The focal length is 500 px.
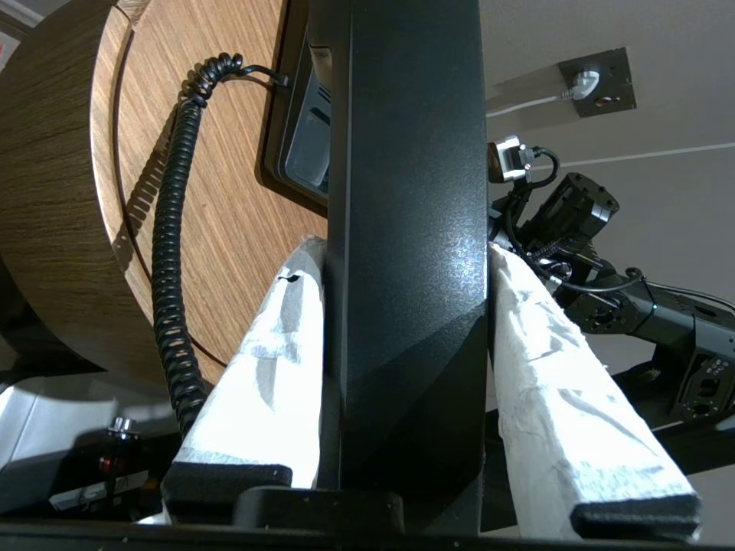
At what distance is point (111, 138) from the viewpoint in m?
0.30

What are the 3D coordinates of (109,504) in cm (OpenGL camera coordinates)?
(-31.9, -28.6, -60.4)

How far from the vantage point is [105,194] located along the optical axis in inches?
11.39

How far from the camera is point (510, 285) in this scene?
9.3 centimetres

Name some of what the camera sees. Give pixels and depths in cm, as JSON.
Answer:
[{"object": "phone handset", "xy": [406, 192], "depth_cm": 9.8}]

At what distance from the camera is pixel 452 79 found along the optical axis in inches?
3.96

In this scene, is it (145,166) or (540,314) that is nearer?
(540,314)

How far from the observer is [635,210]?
97.7 centimetres

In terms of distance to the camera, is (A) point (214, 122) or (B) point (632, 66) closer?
(A) point (214, 122)

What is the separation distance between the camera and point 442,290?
0.314 feet

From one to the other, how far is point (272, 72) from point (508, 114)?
618 mm

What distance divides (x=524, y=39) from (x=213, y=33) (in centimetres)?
47.7

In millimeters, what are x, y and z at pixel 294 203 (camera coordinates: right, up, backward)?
(-62, 62, -436)

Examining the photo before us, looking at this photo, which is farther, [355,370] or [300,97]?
[300,97]

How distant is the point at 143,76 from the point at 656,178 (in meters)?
0.96

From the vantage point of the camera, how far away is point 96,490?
1.952ft

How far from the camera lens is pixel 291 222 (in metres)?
0.44

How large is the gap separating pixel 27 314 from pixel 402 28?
0.87 m
